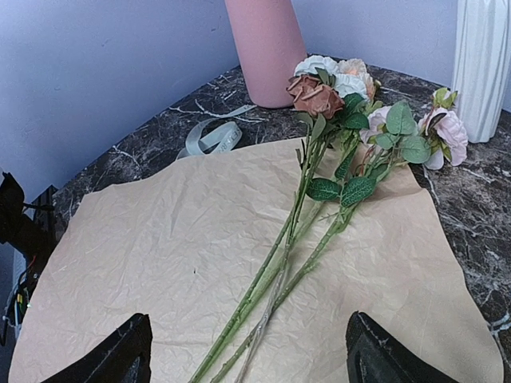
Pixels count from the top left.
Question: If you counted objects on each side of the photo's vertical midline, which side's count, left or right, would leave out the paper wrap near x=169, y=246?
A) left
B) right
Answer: B)

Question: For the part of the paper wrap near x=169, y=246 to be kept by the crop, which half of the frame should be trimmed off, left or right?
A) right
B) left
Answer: A)

